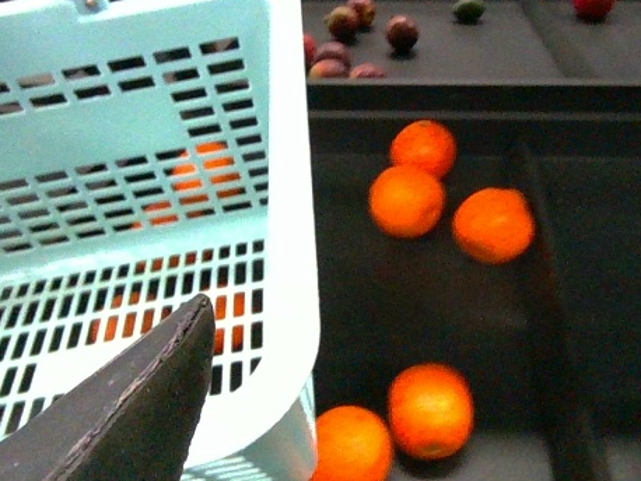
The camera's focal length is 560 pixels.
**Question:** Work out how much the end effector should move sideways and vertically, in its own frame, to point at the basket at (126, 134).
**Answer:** Go 200 mm left and 91 mm down.

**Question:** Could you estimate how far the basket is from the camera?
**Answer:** Estimated at 392 mm.

